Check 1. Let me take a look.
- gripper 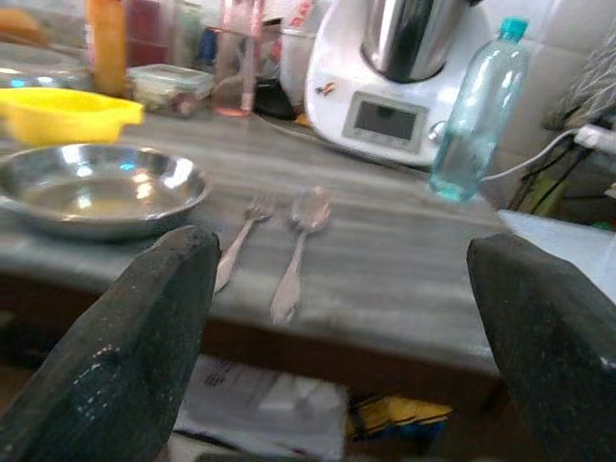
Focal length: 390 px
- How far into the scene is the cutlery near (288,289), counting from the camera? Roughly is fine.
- About 11 in
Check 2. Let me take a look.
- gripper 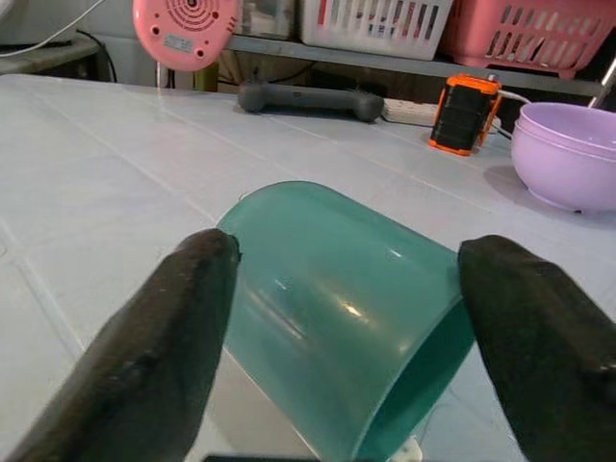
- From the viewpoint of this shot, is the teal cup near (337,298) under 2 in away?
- No
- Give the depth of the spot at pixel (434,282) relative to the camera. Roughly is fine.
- About 4 in
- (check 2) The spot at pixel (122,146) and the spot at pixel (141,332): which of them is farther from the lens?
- The spot at pixel (122,146)
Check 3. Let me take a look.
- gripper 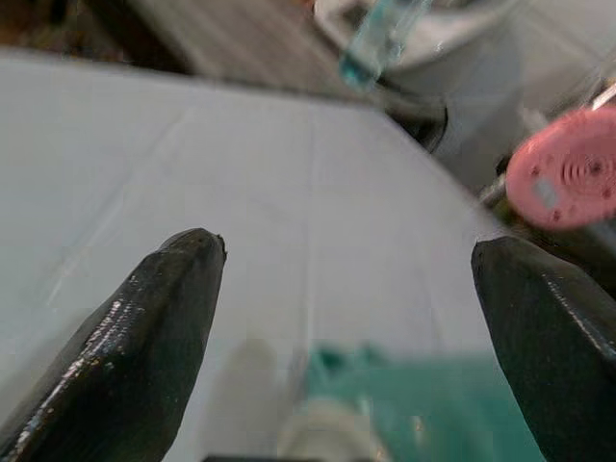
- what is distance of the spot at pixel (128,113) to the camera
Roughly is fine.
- About 10 in
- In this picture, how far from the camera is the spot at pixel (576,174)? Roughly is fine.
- About 17 in
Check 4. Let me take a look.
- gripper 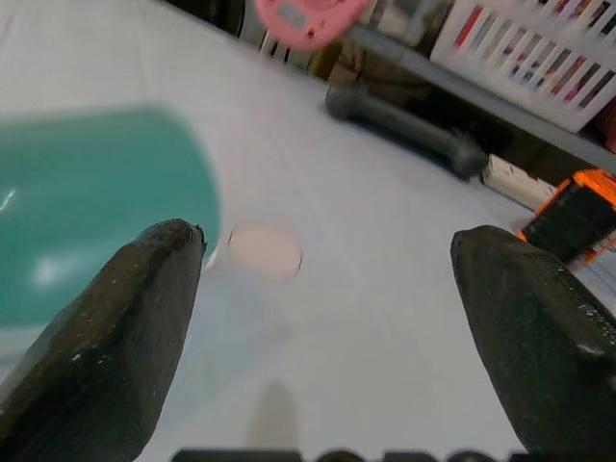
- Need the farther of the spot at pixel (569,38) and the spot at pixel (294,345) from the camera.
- The spot at pixel (569,38)
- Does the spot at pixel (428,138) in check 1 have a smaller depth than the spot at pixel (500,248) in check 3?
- No
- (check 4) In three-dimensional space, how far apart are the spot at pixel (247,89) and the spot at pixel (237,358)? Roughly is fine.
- About 13 in
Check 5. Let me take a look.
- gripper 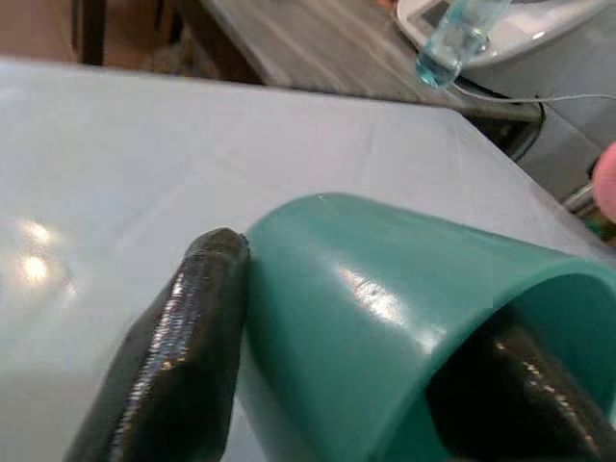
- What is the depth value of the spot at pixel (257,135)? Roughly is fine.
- About 12 in
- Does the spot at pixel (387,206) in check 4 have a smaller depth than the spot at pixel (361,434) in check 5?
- No
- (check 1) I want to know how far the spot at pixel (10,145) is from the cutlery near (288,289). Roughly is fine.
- About 13 in
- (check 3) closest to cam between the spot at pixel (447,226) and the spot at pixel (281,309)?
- The spot at pixel (281,309)
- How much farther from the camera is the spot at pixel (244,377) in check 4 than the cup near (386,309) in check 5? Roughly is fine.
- 5 in
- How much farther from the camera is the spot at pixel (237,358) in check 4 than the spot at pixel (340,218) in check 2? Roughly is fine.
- 2 in
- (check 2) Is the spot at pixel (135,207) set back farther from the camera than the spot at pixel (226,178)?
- No
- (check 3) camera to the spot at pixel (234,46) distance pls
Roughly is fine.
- About 17 in
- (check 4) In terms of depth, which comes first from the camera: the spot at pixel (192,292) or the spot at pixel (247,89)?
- The spot at pixel (192,292)
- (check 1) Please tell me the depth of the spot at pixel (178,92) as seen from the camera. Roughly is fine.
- About 24 in
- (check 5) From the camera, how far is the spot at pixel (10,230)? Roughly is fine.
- About 7 in
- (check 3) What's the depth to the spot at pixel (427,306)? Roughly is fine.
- About 11 in
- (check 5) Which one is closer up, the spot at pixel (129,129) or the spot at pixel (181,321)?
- The spot at pixel (181,321)
